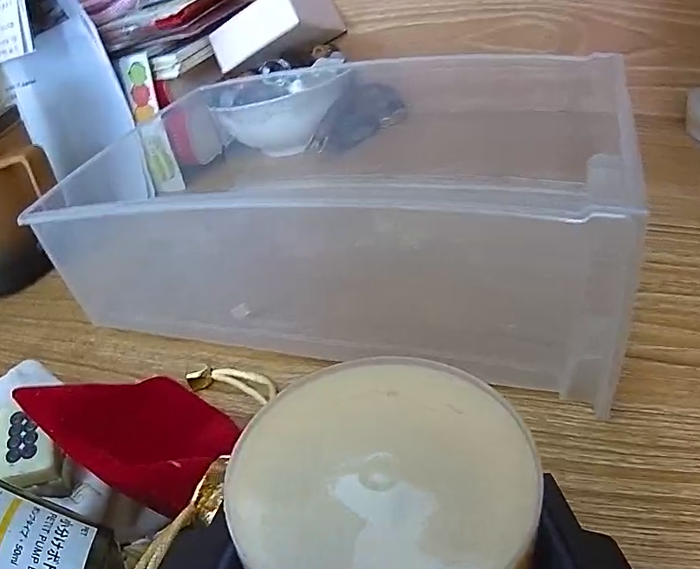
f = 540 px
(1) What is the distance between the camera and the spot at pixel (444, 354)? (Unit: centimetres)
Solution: 17.7 centimetres
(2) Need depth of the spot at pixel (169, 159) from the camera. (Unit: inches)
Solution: 12.2 inches
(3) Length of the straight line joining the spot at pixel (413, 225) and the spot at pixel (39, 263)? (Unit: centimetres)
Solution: 29.7 centimetres
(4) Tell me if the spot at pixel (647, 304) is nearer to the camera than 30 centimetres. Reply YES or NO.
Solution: YES
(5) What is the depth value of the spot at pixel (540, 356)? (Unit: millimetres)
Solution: 158 millimetres
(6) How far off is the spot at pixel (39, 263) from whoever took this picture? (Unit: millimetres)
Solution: 329 millimetres
